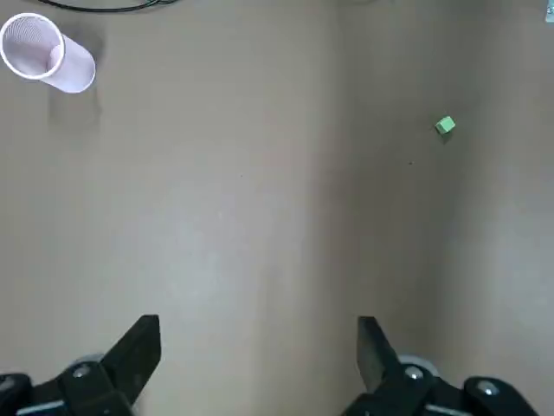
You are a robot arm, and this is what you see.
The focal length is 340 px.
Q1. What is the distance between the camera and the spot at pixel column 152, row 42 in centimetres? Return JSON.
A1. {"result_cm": 57.8}

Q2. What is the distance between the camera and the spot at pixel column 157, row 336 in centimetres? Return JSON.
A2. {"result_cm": 14.1}

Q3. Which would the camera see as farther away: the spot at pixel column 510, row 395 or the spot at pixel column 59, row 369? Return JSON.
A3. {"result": "spot at pixel column 59, row 369"}

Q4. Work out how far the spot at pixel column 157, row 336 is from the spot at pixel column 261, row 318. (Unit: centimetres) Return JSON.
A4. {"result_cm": 49.8}

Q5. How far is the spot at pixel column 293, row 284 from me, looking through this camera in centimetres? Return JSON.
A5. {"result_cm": 61.3}

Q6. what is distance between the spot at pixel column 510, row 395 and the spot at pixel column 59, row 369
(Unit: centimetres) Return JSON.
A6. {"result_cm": 75.1}

